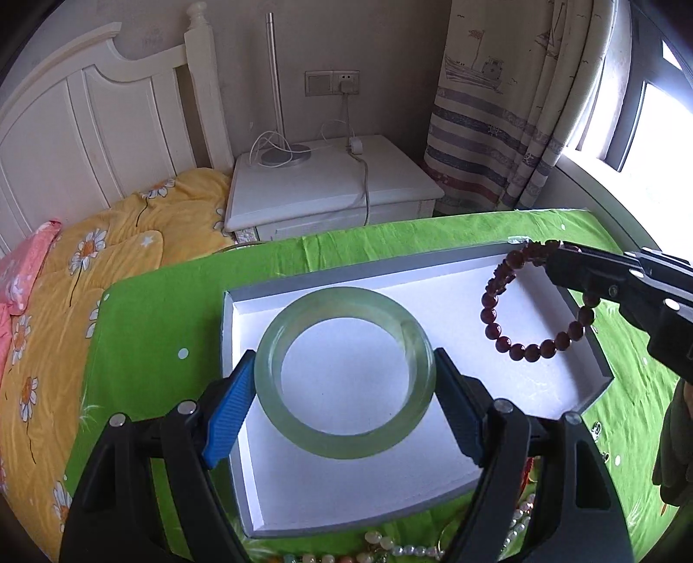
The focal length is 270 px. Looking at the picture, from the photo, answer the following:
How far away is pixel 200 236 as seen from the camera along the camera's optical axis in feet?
1.744

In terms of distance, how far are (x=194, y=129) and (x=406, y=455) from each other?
0.923 m

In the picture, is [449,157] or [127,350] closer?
[127,350]

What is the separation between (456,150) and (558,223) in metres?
0.401

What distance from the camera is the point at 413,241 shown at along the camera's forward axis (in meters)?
0.268

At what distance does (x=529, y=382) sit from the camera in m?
0.168

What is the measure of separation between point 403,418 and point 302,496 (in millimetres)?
99

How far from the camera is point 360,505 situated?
122mm

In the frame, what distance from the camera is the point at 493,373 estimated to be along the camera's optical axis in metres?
0.176

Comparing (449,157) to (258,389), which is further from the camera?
(449,157)

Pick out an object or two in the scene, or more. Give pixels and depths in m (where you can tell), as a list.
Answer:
- dark red round-bead bracelet (531, 349)
- matte white floor (332, 487): 0.129 m
- bright green cartoon-print cloth (156, 321): 0.205 m
- pale green translucent jade-like bangle (347, 442)

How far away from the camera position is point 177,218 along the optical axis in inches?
22.11

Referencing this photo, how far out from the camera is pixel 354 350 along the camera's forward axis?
0.628ft

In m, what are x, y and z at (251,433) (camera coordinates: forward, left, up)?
(0.150, 0.062, -0.098)

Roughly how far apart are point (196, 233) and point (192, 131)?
0.400 m

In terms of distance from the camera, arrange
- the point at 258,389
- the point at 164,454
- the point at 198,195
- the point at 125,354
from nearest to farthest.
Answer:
the point at 164,454
the point at 258,389
the point at 125,354
the point at 198,195

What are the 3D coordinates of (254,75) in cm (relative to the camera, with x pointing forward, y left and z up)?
(58.5, 27.2, 63.1)

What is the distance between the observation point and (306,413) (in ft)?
0.531
